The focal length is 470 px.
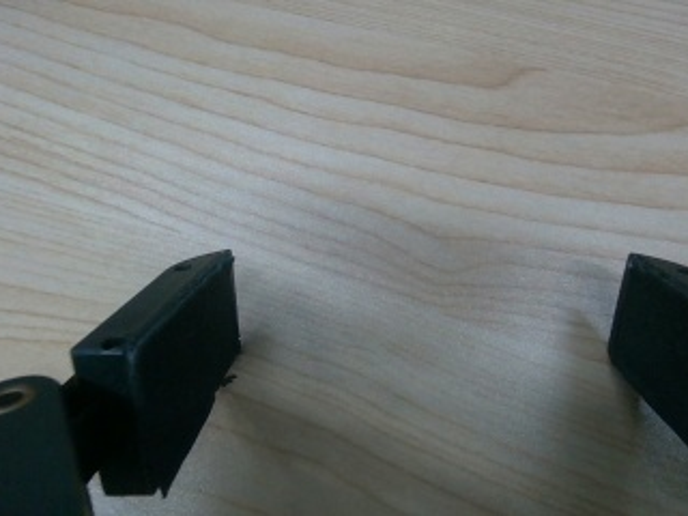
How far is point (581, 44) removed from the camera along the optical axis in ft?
0.467

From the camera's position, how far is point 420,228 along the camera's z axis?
11.5 cm

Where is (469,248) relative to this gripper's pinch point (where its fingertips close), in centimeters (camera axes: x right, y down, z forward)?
(1.4, -0.9, 0.0)

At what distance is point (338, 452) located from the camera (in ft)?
0.306

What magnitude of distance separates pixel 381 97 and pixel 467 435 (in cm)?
9.5

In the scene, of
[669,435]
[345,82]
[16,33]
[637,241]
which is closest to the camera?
[669,435]

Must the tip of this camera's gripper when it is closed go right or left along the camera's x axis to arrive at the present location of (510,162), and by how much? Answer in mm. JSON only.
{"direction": "right", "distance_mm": 28}

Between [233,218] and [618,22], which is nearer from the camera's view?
[233,218]

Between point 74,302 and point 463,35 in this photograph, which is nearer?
point 74,302

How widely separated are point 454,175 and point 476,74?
0.039 metres

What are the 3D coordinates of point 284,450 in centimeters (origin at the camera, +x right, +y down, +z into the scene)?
(-1.2, 3.8, 9.4)

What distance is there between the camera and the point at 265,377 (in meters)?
0.101

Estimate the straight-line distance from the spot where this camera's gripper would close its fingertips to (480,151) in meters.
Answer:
0.043

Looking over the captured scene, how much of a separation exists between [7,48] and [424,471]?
0.582ft

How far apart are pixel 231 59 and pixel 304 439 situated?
0.379 feet

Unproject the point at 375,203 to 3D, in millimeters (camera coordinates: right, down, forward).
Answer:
(8, -14, 120)

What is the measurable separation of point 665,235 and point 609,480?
6.1cm

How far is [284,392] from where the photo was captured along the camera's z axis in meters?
0.099

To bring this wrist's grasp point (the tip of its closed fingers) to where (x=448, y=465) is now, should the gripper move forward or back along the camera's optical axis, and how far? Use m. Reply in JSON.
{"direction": "back", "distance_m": 0.021}

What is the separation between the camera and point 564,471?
0.289 ft

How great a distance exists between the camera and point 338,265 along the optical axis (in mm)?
112

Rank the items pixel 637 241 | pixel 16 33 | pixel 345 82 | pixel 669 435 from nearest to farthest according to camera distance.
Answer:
pixel 669 435 < pixel 637 241 < pixel 345 82 < pixel 16 33

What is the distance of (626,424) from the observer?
0.091 metres

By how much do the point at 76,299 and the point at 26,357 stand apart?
1.5 centimetres

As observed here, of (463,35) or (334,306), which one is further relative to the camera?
(463,35)

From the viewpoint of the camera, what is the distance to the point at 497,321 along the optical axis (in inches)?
4.05

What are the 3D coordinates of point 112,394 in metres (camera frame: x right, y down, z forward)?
(-0.030, 0.018, 0.062)
